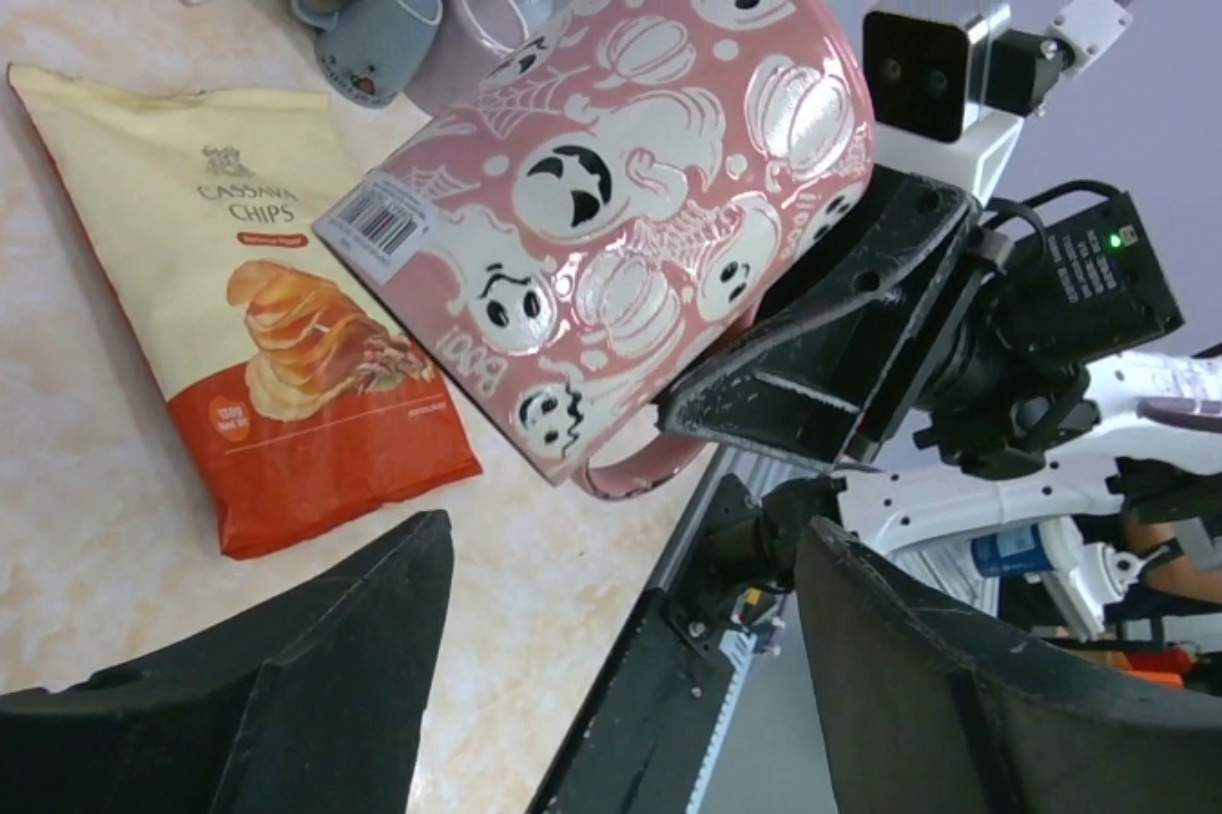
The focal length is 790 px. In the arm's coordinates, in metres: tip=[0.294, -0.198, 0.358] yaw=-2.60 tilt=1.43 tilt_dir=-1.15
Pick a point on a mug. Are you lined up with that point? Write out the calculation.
Mug: pixel (615, 200)
Where the gripper would land if lowered straight down: (130, 736)
Error right in the picture ≈ -0.019 m (as if seen from straight overhead; perspective puts the point's pixel right of the landing spot)
Error up in the picture ≈ 0.060 m
Picture right, in the arm's axes = (cos(yaw), sin(yaw)) = (cos(-2.60), sin(-2.60)) = (-0.857, -0.516)
Picture up, in the arm's axes = (-sin(yaw), cos(yaw)) = (0.516, -0.857)
Move = error right * picture right + error up * picture up = -0.019 * (-0.857, -0.516) + 0.060 * (0.516, -0.857) = (0.047, -0.042) m
Goal = tip + move = (0.294, -0.198) + (0.047, -0.042) = (0.341, -0.240) m
Distance to move = sqrt(0.047^2 + (-0.042)^2) = 0.063 m
Lined up (within 0.02 m)? 0.063 >= 0.02, so no
